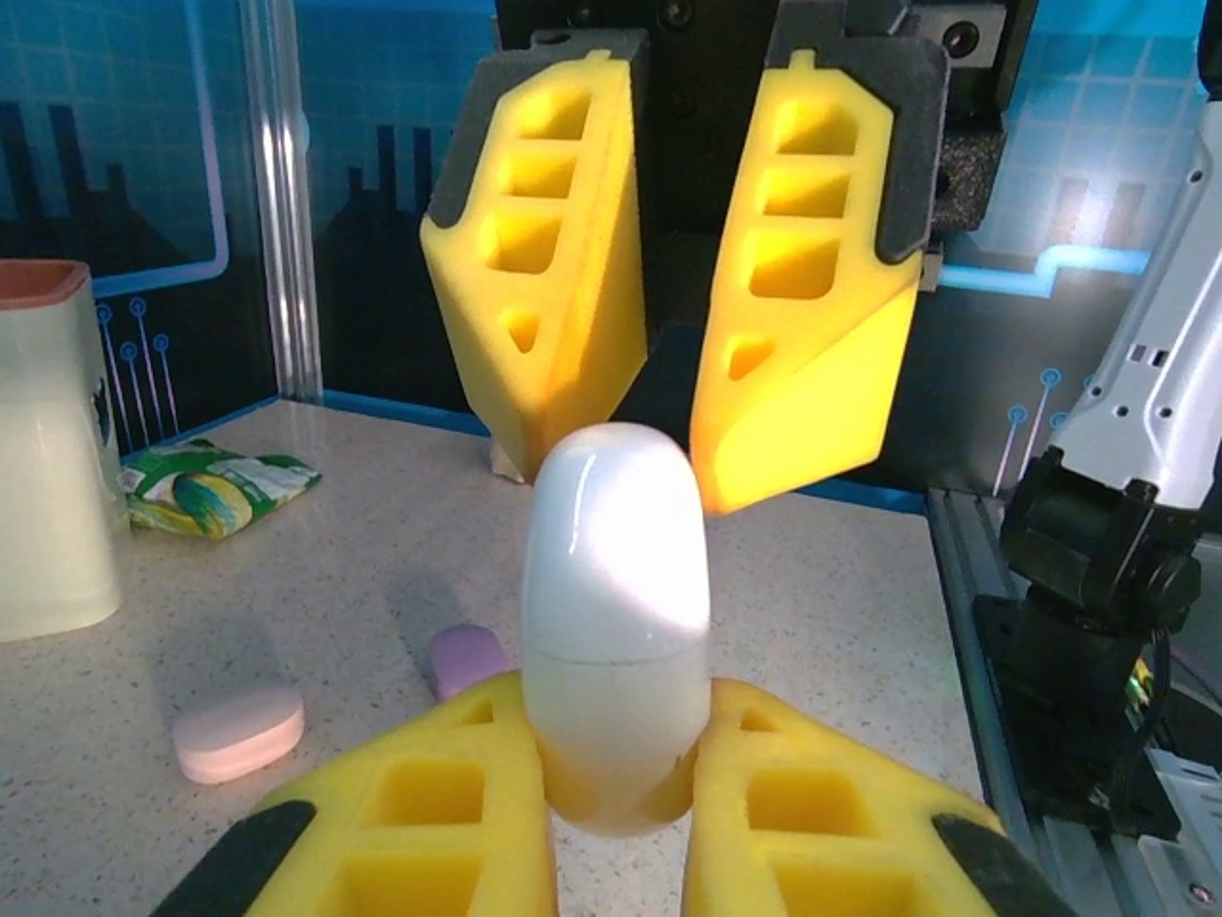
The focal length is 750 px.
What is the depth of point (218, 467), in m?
0.59
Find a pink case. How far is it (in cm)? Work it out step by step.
Pixel: (235, 736)
Opposite edges: (227, 697), (255, 768)
Size in pixels = √((255 − 227)² + (768 − 697)²) = 76 px
Actual size ≈ 3.8 cm
Depth = focal length × actual size / size in pixels = 750 × 3.8 / 76 = 37.5 cm
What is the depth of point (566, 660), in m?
0.07
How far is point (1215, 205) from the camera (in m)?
0.34
